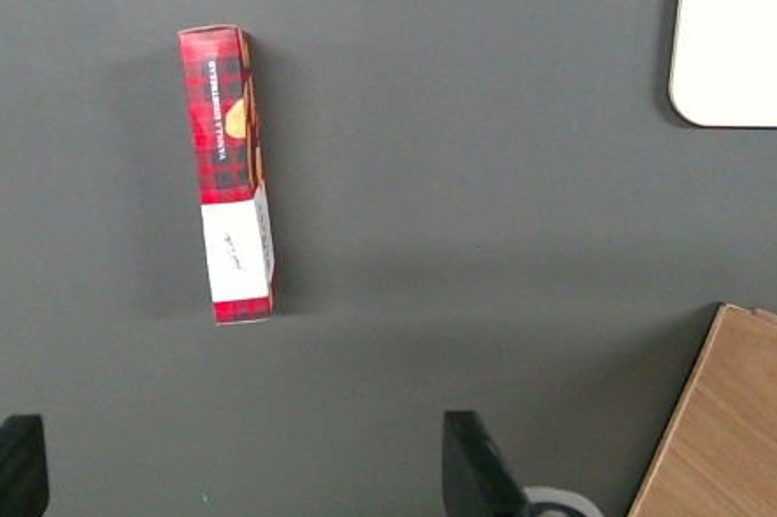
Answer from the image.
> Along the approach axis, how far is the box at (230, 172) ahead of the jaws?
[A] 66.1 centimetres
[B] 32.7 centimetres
B
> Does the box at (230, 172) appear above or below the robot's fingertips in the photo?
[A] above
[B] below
A
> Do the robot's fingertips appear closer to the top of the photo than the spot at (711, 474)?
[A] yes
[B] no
A
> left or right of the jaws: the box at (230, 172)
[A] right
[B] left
B
